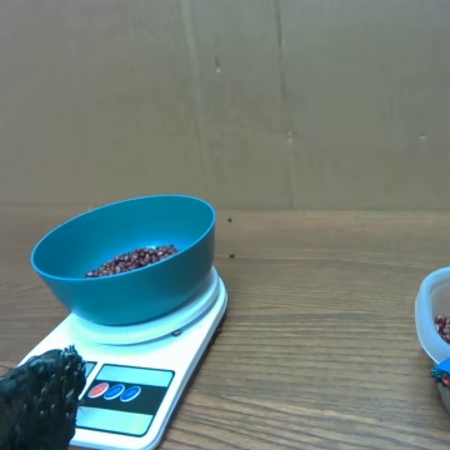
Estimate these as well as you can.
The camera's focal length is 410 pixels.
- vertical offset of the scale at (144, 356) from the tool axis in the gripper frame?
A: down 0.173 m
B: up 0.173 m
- A
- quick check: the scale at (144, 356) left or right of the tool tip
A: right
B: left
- B
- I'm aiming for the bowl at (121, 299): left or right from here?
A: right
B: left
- B
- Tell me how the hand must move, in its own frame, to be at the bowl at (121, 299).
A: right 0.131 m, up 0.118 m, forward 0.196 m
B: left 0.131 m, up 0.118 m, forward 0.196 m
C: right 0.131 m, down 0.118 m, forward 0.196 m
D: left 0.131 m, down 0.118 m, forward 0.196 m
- D
